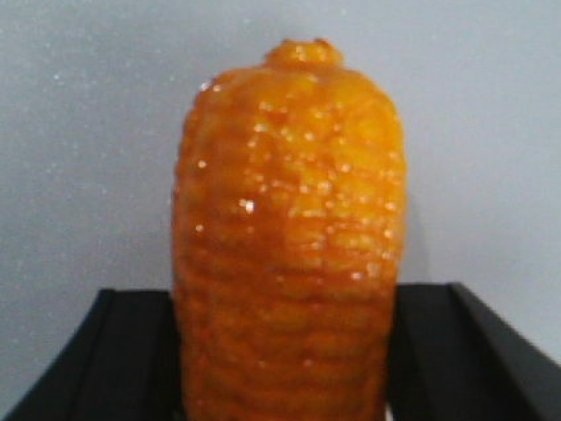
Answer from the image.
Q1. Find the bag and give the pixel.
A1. The camera can't see the bag from here.

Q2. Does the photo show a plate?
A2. no

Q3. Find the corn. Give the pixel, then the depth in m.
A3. (289, 281), 0.098 metres

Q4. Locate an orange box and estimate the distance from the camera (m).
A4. I can't answer that: there isn't an orange box in the photo.

